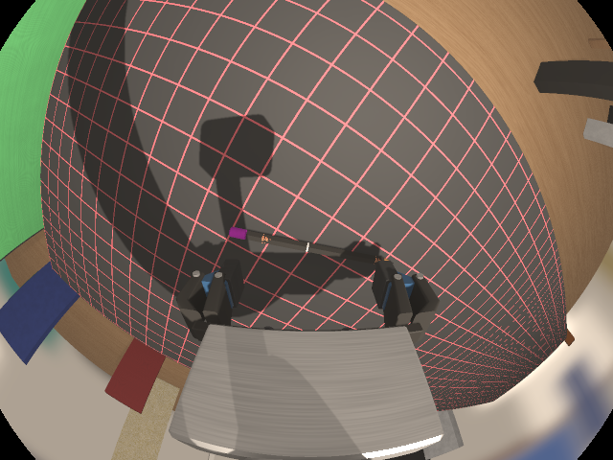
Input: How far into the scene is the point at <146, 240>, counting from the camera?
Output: 17.9 cm
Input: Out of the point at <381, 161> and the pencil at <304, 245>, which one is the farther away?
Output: the pencil at <304, 245>
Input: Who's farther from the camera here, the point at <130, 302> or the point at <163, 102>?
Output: the point at <130, 302>
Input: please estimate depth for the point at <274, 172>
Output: 15.3 cm
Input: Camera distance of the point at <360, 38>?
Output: 10.9 cm
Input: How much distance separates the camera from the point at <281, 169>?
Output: 15.2 cm
